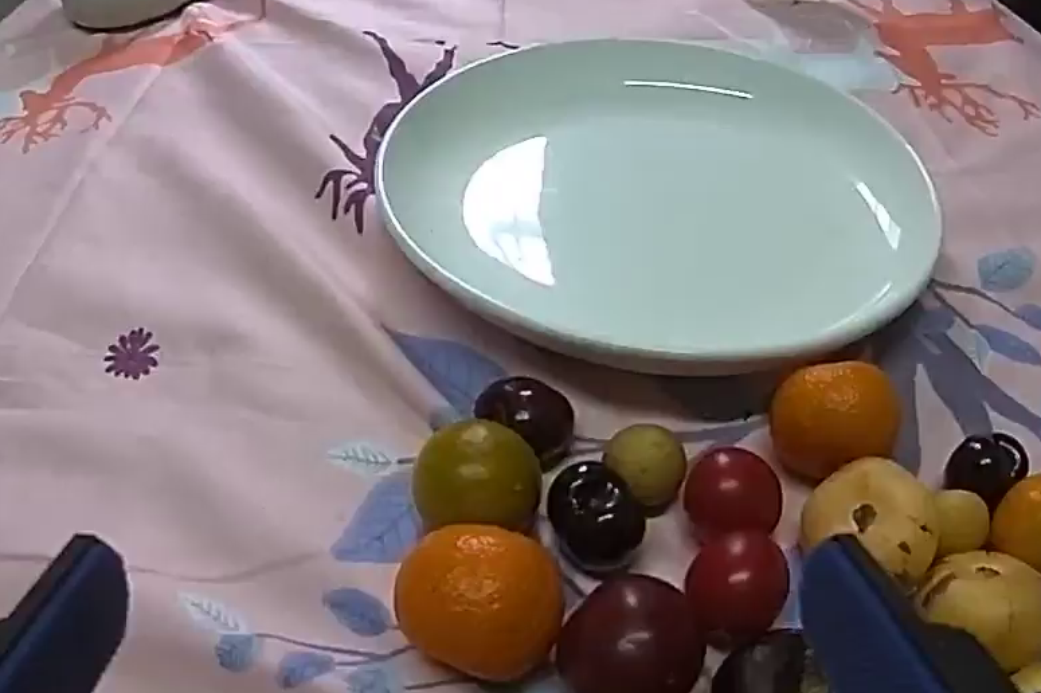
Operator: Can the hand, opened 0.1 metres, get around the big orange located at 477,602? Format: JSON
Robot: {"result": true}
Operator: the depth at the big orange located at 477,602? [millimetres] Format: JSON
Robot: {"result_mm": 200}
